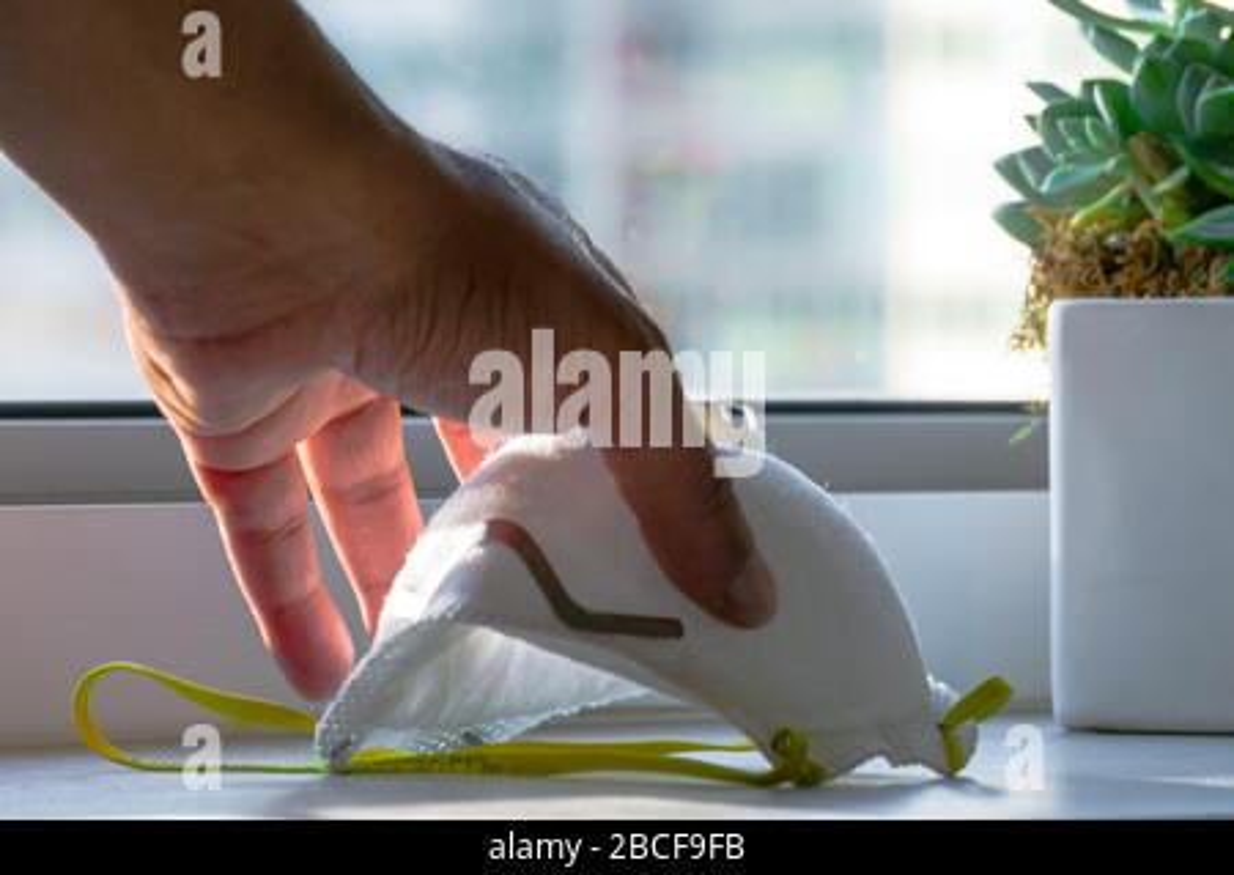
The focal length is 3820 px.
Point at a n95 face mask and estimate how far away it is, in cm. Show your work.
Pixel: (618, 634)
Edges: (83, 676), (1005, 684)
Size in pixels = sqrt((1005 - 83)^2 + (684 - 676)^2) = 922 px
Real size ≈ 19.2 cm
Depth = focal length * real size / size in pixels = 3820 * 19.2 / 922 = 79.5 cm
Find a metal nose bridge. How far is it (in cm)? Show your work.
Pixel: (563, 596)
Edges: (486, 533), (678, 637)
Size in pixels = sqrt((678 - 486)^2 + (637 - 533)^2) = 218 px
Real size ≈ 4.5 cm
Depth = focal length * real size / size in pixels = 3820 * 4.5 / 218 = 78.9 cm
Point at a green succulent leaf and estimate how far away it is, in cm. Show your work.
Pixel: (1158, 94)
Edges: (1153, 56), (1164, 133)
Size in pixels = sqrt((1164 - 1153)^2 + (133 - 56)^2) = 78 px
Real size ≈ 1.9 cm
Depth = focal length * real size / size in pixels = 3820 * 1.9 / 78 = 93.1 cm
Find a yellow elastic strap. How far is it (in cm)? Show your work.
Pixel: (451, 761)
Edges: (78, 717), (824, 777)
Size in pixels = sqrt((824 - 78)^2 + (777 - 717)^2) = 748 px
Real size ≈ 16.1 cm
Depth = focal length * real size / size in pixels = 3820 * 16.1 / 748 = 82.2 cm
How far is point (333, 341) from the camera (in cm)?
79.9
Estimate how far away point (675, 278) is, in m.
1.079
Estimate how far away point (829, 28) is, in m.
1.100
